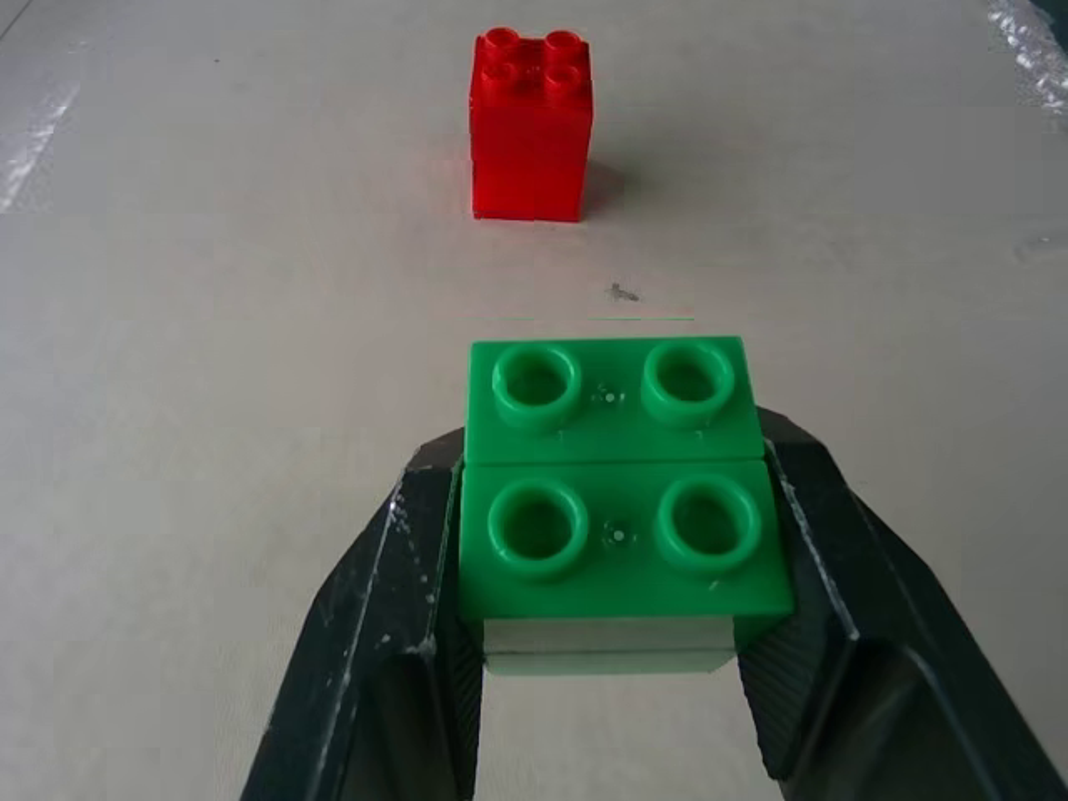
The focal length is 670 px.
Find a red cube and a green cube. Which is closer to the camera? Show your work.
Red cube: at (529, 122), depth ≈ 14.5 cm
Green cube: at (613, 503), depth ≈ 6.2 cm
Compare the depths: 6.2 < 14.5
Answer: green cube
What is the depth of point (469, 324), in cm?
14.7
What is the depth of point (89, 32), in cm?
19.3
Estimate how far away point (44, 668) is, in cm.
11.2
